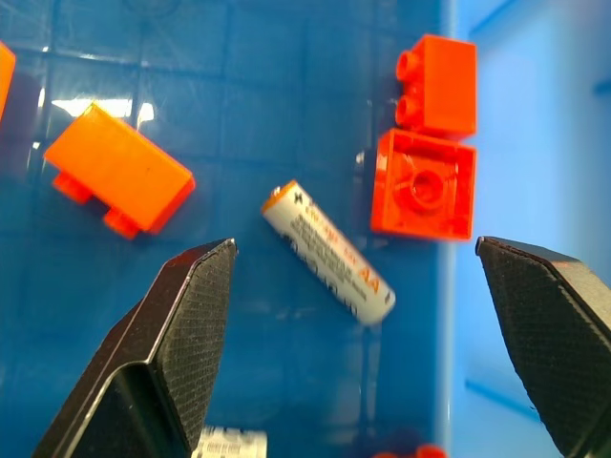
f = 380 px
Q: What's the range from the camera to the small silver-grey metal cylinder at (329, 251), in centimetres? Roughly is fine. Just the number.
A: 12
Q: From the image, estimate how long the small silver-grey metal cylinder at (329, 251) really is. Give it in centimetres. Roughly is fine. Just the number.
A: 5
